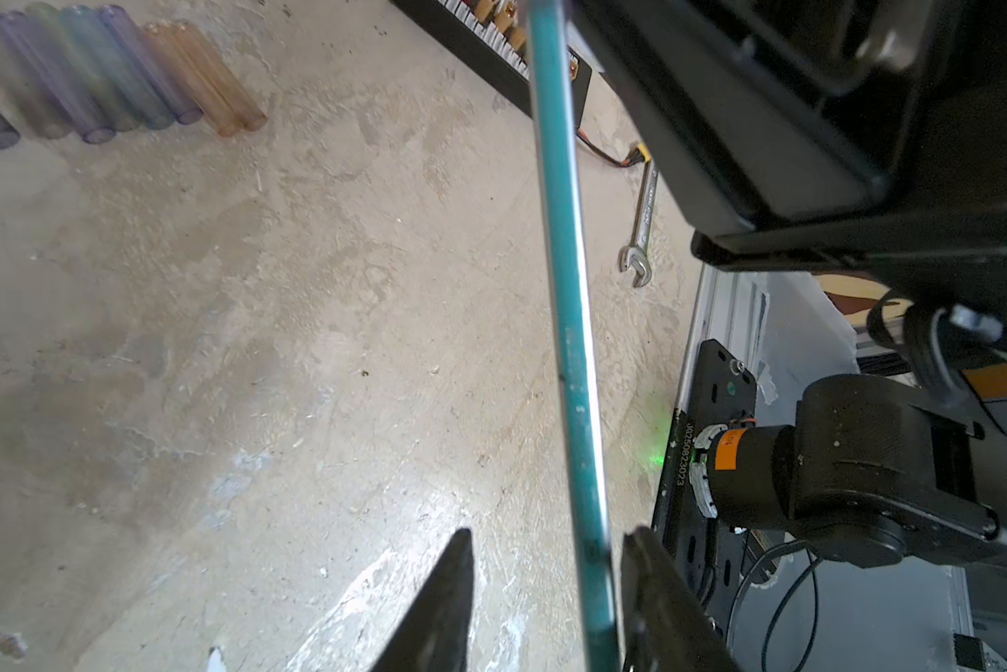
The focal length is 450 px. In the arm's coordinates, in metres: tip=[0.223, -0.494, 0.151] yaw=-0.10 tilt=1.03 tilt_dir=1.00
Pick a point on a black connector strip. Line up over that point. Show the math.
Black connector strip: pixel (484, 9)
Spot straight below the gripper: (553, 555)
Offset right in the image ≈ 0.020 m (as if seen from straight overhead; perspective puts the point's pixel left of the landing spot)
Offset up in the image ≈ 0.288 m
Image right, in the arm's axes = (cos(yaw), sin(yaw)) = (cos(-0.10), sin(-0.10)) = (0.995, -0.100)
Image up, in the arm's axes = (-sin(yaw), cos(yaw)) = (0.100, 0.995)
Move = offset right × image right + offset up × image up = 0.020 × (0.995, -0.100) + 0.288 × (0.100, 0.995) = (0.049, 0.285) m
Target = tip + move = (0.223, -0.494) + (0.049, 0.285) = (0.272, -0.209) m
Distance to move = √(0.049² + 0.285²) = 0.289 m
Already lined up (within 0.02 m)? 0.289 ≥ 0.02, so no
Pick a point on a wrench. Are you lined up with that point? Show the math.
Wrench: pixel (639, 230)
Spot straight below the gripper: (553, 555)
Offset right in the image ≈ 0.181 m
Offset up in the image ≈ 0.201 m
Image right, in the arm's axes = (cos(yaw), sin(yaw)) = (cos(-0.10), sin(-0.10)) = (0.995, -0.100)
Image up, in the arm's axes = (-sin(yaw), cos(yaw)) = (0.100, 0.995)
Move = offset right × image right + offset up × image up = 0.181 × (0.995, -0.100) + 0.201 × (0.100, 0.995) = (0.200, 0.182) m
Target = tip + move = (0.223, -0.494) + (0.200, 0.182) = (0.423, -0.312) m
Distance to move = √(0.200² + 0.182²) = 0.270 m
Lined up (within 0.02 m)? 0.270 ≥ 0.02, so no
